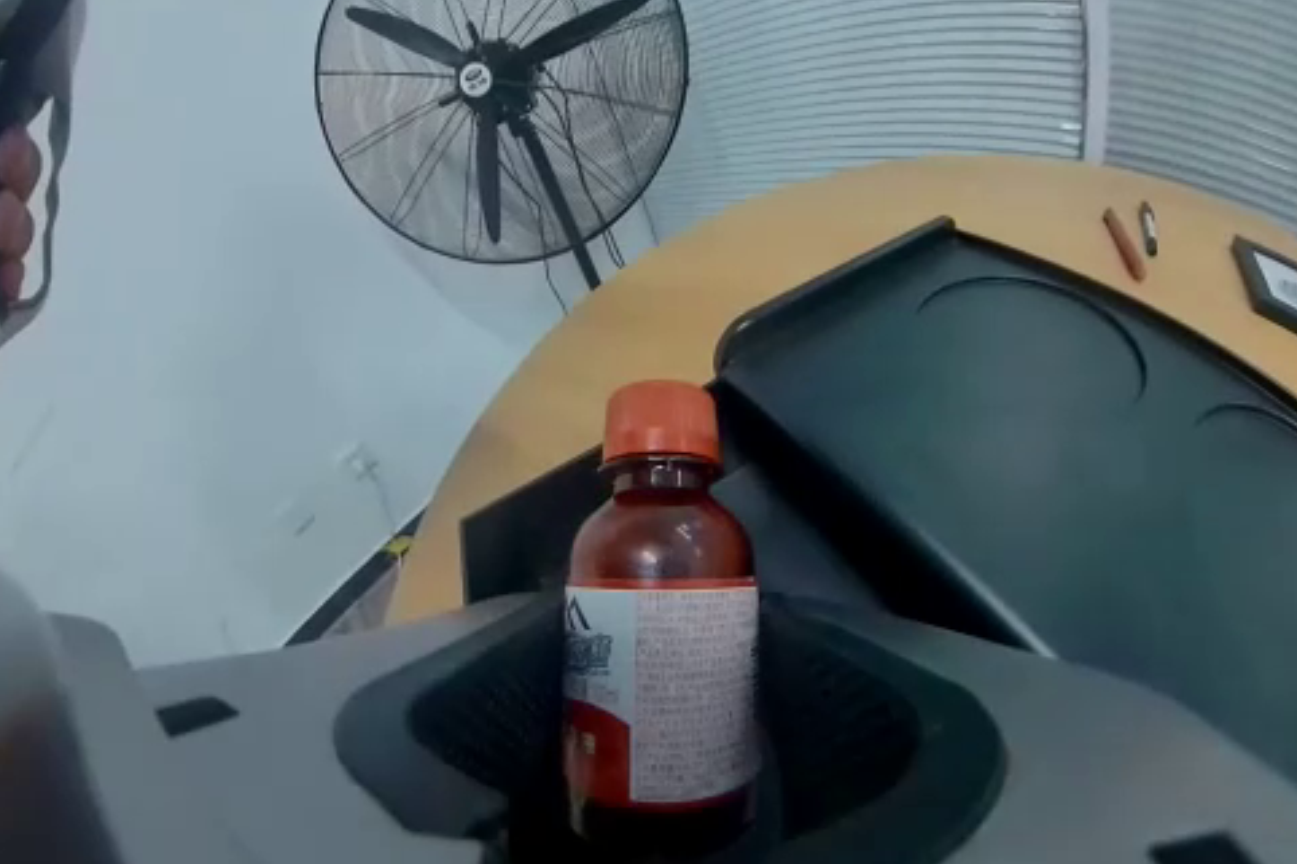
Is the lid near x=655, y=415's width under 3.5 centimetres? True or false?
True
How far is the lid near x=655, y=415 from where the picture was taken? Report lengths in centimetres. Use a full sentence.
Seen from the camera, the lid near x=655, y=415 lies at a depth of 10.0 centimetres.
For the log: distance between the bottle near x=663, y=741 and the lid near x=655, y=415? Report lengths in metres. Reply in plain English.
Straight-line distance, the bottle near x=663, y=741 to the lid near x=655, y=415: 0.073 metres.
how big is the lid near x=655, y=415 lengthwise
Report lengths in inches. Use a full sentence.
From one end to the other, the lid near x=655, y=415 is roughly 1.1 inches.
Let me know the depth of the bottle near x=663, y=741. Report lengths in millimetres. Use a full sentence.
The camera sees the bottle near x=663, y=741 at a depth of 69 millimetres.
